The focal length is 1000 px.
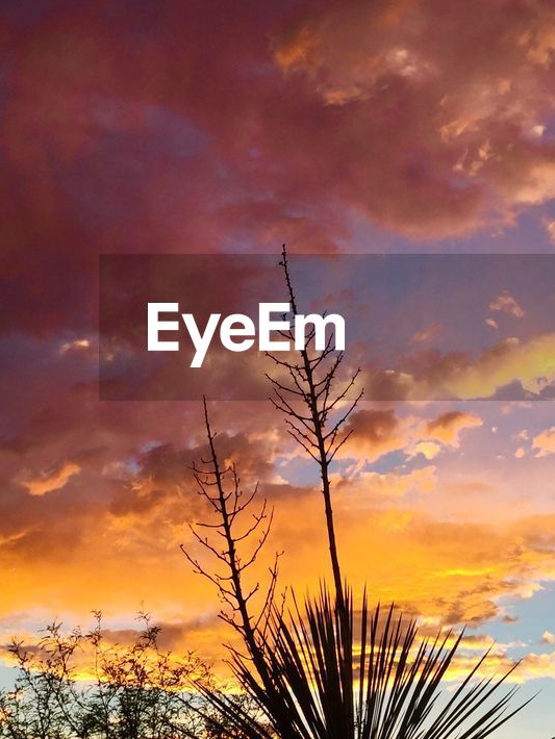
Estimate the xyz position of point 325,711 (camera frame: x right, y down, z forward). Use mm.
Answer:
(485, 3504, 10440)

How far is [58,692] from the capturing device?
57.9ft

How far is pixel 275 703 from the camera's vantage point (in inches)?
415

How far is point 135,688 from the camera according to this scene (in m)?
17.5

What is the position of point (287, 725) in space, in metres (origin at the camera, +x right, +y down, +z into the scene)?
(0.10, 3.67, 10.48)

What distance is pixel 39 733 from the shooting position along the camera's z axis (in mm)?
17386

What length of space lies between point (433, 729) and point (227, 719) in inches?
83.9

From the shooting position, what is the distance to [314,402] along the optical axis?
1278cm

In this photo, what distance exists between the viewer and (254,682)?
10803 millimetres

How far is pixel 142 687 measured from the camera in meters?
17.6

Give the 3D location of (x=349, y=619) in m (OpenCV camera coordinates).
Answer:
(0.76, 2.67, 10.83)

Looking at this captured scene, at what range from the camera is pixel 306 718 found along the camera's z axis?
10.5 m

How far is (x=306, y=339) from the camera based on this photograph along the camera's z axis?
13786 mm
